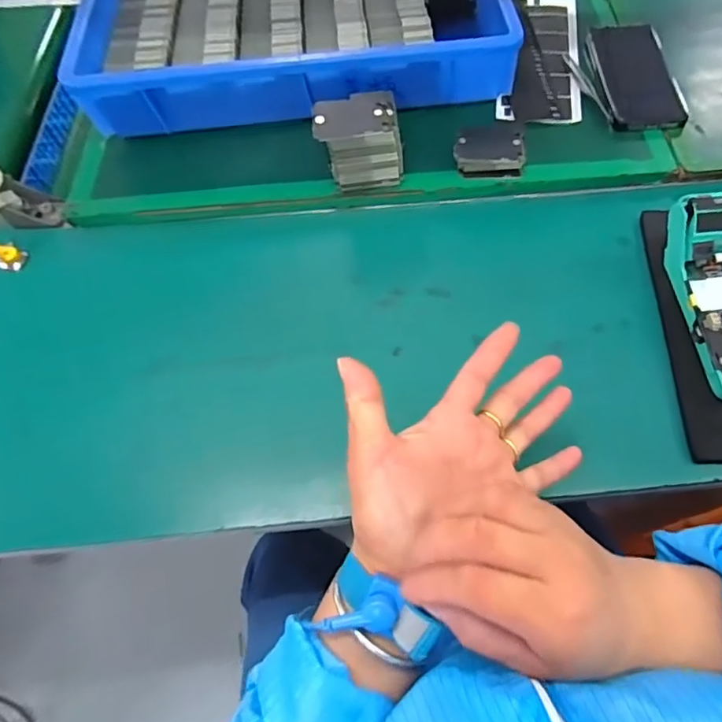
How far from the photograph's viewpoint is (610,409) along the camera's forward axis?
41.9cm

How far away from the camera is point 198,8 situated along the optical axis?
0.62m

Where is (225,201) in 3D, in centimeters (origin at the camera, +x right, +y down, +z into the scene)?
(-12.9, -16.4, 59.3)

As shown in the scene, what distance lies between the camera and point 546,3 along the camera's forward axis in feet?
2.11

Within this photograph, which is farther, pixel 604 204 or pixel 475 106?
pixel 475 106

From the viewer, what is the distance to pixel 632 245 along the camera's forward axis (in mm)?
487

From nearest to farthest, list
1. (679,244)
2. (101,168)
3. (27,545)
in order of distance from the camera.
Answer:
(679,244), (27,545), (101,168)

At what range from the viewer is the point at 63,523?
52.1 cm

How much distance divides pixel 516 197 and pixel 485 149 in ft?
0.17

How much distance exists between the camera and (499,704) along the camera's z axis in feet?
0.73

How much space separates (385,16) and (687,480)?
0.54 meters

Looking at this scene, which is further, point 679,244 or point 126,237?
point 126,237

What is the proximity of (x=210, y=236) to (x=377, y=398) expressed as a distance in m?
0.35

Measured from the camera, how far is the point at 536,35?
623 millimetres

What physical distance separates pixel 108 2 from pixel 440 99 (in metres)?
0.36

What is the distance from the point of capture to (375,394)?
294mm

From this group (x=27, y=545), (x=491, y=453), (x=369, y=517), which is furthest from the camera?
(x=27, y=545)

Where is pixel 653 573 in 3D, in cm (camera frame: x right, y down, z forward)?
(15.1, 10.9, 26.4)

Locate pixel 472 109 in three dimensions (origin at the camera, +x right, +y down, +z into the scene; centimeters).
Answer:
(12.6, -27.4, 58.2)

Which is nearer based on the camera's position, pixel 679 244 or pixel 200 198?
pixel 679 244

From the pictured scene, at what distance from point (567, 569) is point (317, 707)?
0.426ft

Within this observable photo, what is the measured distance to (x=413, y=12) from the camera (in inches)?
22.44

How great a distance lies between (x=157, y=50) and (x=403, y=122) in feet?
0.82
